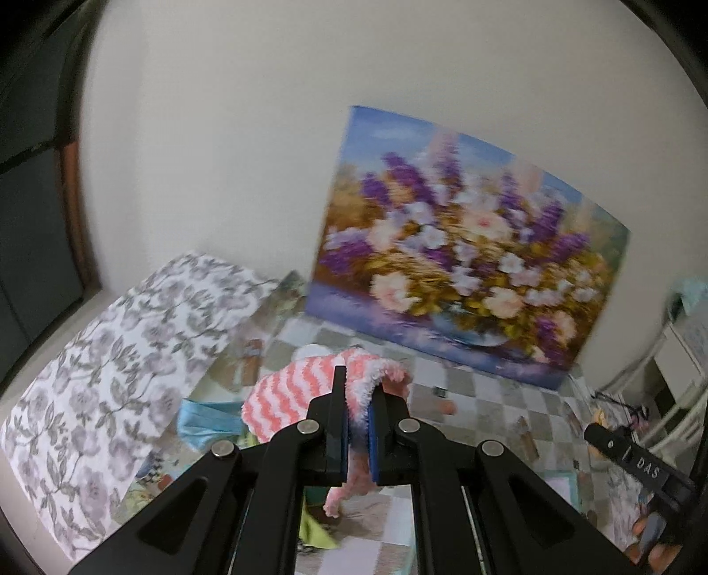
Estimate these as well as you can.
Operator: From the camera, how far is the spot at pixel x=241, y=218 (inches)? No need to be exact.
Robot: About 22in
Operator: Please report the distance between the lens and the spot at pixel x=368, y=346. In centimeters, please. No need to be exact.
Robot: About 49cm
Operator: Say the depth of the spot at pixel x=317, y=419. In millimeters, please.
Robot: About 84mm
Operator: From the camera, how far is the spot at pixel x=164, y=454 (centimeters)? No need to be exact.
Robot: About 24cm
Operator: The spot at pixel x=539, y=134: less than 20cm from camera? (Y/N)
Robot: N
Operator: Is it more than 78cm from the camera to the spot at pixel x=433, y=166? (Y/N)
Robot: N
